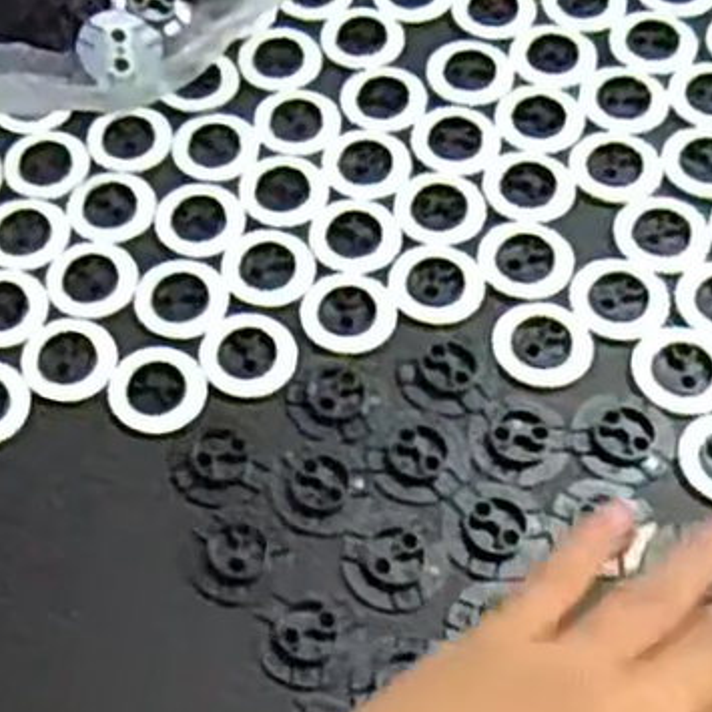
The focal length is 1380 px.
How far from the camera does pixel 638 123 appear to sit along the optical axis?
457 millimetres

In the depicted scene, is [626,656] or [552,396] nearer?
[626,656]

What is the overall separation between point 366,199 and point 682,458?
0.402 ft

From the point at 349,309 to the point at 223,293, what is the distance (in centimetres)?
3.8

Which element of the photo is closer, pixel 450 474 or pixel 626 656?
pixel 626 656

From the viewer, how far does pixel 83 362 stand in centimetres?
40.2

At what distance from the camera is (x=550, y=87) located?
464 millimetres

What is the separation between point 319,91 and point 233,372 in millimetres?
112

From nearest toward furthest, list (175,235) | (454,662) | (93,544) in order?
(454,662)
(93,544)
(175,235)

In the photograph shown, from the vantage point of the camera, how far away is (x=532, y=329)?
1.360 feet

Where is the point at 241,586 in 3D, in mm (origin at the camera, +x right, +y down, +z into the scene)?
(-31, 62, 373)

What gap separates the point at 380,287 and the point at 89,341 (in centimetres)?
8.9

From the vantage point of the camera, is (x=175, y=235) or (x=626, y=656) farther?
(x=175, y=235)

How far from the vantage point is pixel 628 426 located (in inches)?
15.75

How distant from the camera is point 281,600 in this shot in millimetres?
369

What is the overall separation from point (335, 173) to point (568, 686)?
190 mm

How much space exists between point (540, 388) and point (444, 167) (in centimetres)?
8.3

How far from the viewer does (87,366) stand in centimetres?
40.1

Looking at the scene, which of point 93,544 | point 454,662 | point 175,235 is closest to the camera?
point 454,662

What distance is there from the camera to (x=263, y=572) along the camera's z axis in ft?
1.225

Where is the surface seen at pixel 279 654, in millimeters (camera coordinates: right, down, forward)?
(-20, 78, 364)

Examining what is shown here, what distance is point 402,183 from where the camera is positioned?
0.441 m

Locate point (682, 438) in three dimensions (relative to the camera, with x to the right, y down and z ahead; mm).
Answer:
(90, 23, 400)
